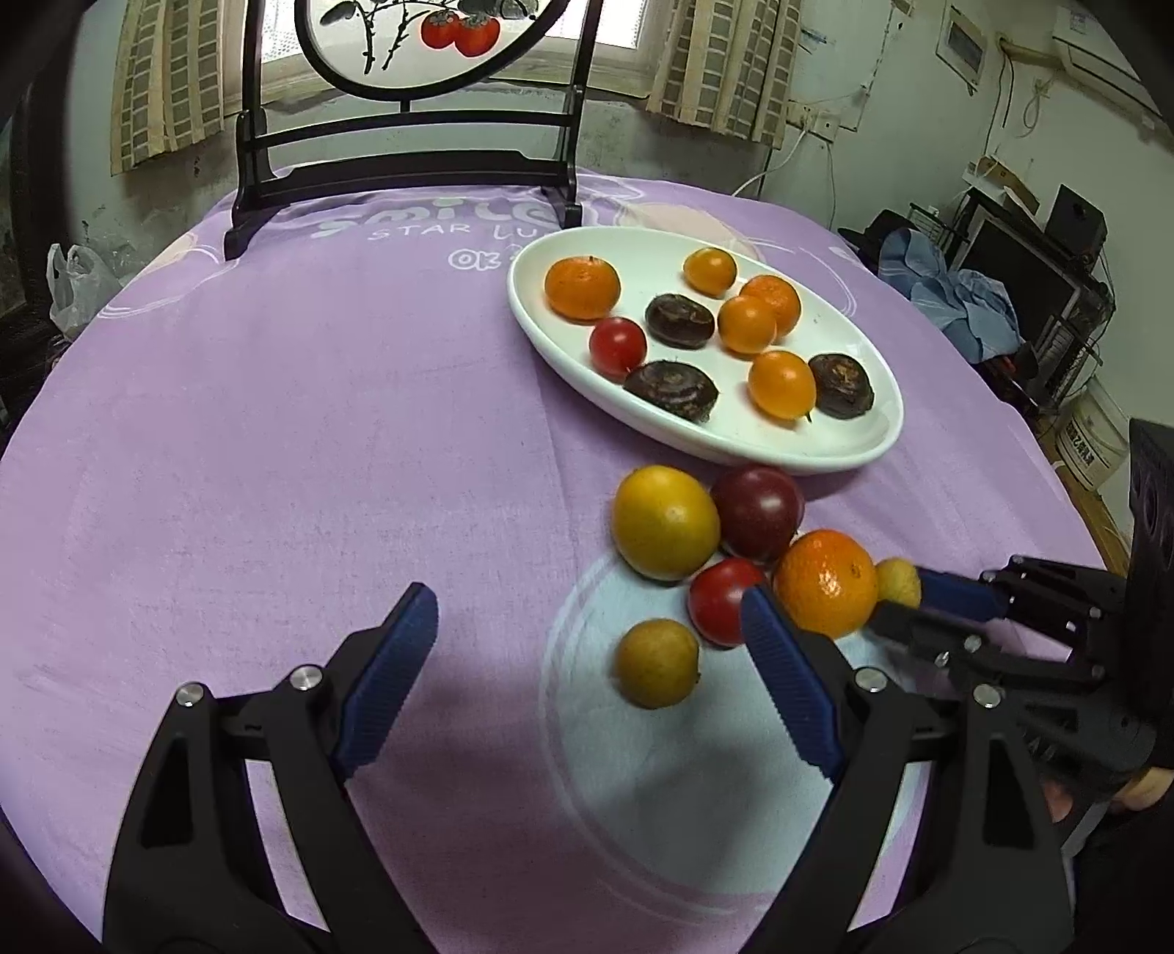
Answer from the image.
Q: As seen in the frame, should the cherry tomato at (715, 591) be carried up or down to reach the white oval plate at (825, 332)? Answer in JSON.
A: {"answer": "up"}
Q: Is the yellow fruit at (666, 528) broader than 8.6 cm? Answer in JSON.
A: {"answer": false}
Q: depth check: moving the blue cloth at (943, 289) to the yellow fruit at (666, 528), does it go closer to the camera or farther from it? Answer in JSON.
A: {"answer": "closer"}
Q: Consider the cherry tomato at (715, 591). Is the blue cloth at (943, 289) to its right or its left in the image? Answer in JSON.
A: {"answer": "right"}
